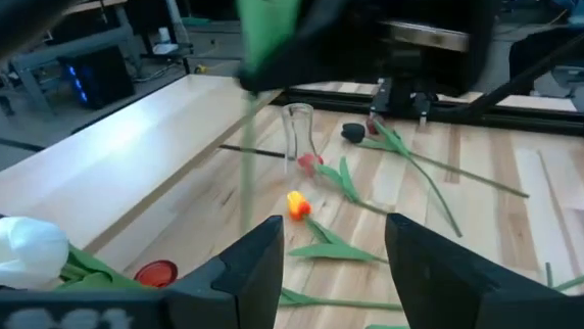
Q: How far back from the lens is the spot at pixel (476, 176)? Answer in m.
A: roughly 0.52 m
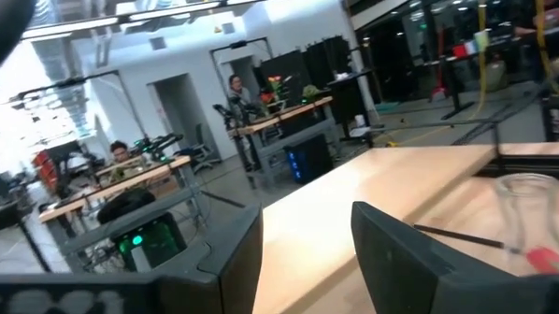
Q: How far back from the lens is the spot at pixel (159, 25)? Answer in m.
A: roughly 4.22 m
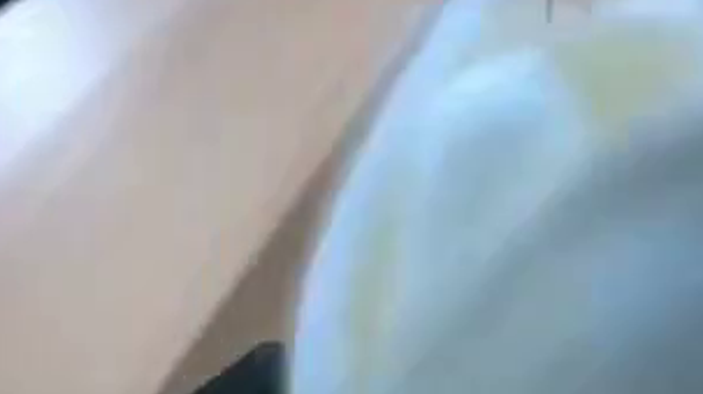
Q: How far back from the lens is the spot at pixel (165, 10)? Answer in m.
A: roughly 0.31 m
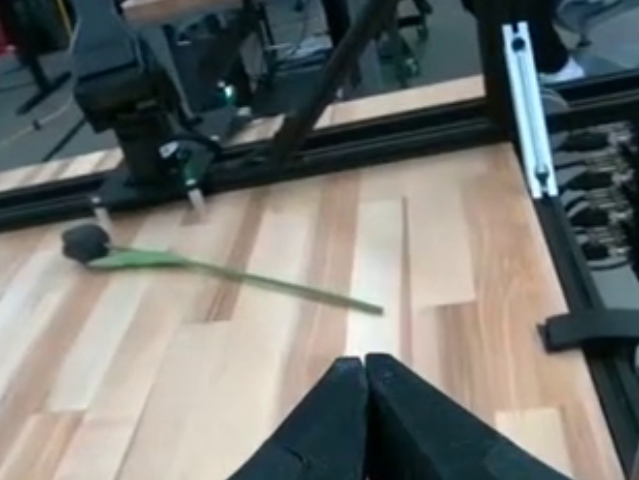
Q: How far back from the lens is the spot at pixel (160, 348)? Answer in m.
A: roughly 0.48 m
